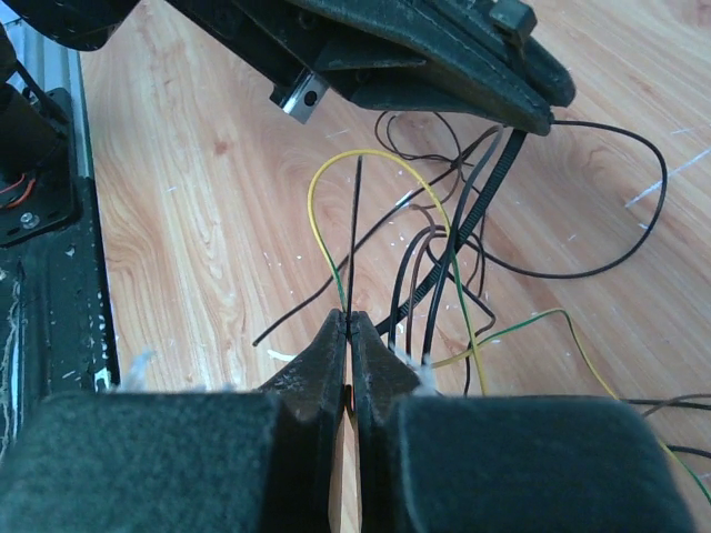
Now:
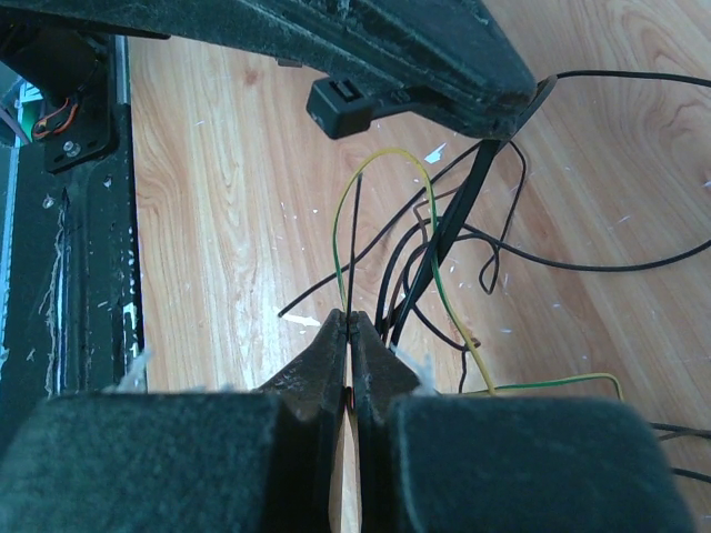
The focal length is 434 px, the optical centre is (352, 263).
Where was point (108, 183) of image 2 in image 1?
[71, 252]
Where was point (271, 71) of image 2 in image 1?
[240, 141]
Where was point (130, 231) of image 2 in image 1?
[99, 296]
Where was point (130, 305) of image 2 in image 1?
[103, 371]
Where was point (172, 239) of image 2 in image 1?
[150, 298]
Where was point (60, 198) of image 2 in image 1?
[14, 270]
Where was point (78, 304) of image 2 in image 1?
[38, 378]
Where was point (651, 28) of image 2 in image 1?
hidden
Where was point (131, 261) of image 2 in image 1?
[102, 326]
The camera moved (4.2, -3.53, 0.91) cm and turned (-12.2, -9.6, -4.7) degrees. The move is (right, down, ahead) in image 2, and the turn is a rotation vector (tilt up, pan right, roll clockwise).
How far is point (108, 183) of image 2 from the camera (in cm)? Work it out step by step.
Same point in image 1: (71, 252)
Lens distortion: small
With the camera's turn undone = (71, 252) rotated by (12.2, 9.6, 4.7) degrees = (163, 143)
Shift in x = 163 − 108 = 55 px
Pixels from centre = 163 − 352 = -189 px
Depth = (focal length × move right − pixels from centre × move ahead) / shift = (434 × 4.2 − (-189) × 0.91) / 55 = (1822.8 − (-171.99)) / 55 = 1994.79 / 55 = 36.3 cm
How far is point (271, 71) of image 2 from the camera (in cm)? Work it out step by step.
Same point in image 1: (240, 141)
Lens distortion: small
With the camera's turn undone = (240, 141) rotated by (12.2, 9.6, 4.7) degrees = (324, 32)
Shift in x = 324 − 271 = 53 px
Pixels from centre = 324 − 352 = -28 px
Depth = (focal length × move right − pixels from centre × move ahead) / shift = (434 × 4.2 − (-28) × 0.91) / 53 = (1822.8 − (-25.48)) / 53 = 1848.28 / 53 = 34.9 cm
